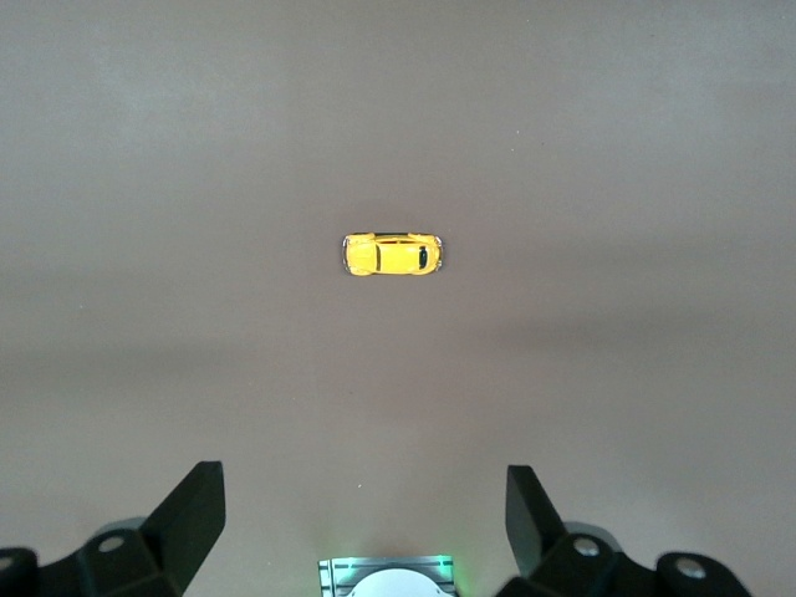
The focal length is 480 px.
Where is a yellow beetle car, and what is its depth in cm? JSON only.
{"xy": [396, 254], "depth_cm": 52.8}
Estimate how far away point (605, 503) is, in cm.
67.1
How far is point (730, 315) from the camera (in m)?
0.591
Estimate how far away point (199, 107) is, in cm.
51.7
